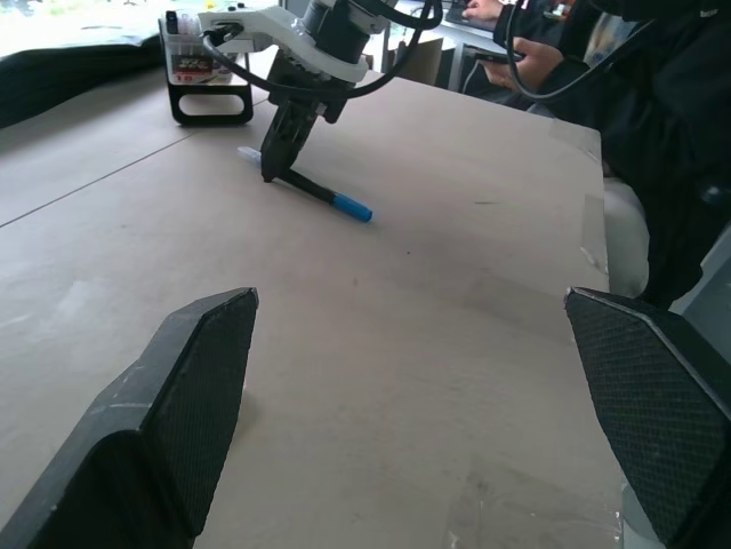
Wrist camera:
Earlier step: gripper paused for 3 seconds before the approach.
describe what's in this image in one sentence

A wrist camera looks past two black gripper fingers at a tabletop, where a white and black robot arm is at a marker with a blue end, with a black-framed holder behind it and a person in dark clothes on the right.

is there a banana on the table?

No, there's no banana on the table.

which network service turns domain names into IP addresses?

DNS

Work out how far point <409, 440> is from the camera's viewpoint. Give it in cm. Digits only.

21.1

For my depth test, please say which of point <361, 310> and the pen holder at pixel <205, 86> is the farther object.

pen holder at pixel <205, 86>

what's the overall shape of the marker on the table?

long, thin cylinder

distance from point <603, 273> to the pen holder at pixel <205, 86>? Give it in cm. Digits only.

39.5

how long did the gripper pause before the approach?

3 seconds

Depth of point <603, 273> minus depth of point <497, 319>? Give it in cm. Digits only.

6.2

